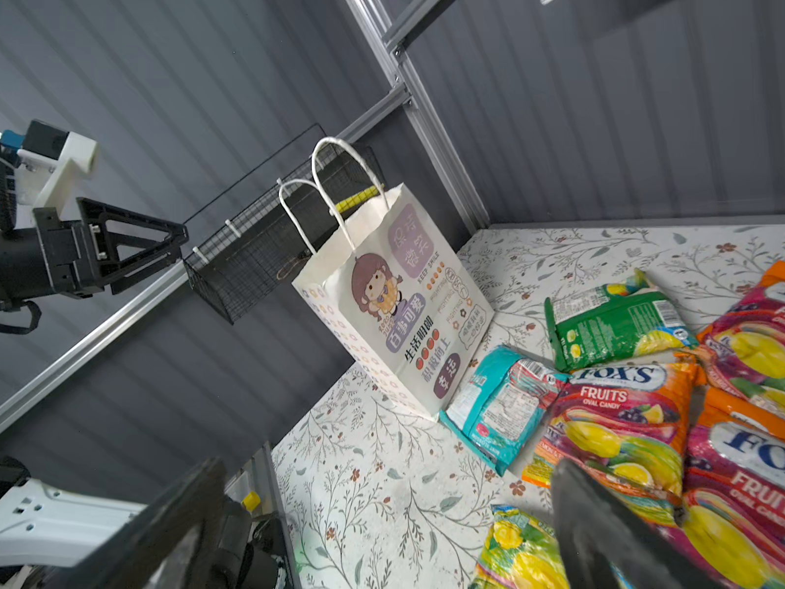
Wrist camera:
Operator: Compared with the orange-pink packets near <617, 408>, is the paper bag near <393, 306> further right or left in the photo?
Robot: Left.
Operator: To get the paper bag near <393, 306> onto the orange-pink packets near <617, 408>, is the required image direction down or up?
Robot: Down.
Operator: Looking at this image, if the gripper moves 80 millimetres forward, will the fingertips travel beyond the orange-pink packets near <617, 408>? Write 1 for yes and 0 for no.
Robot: 0
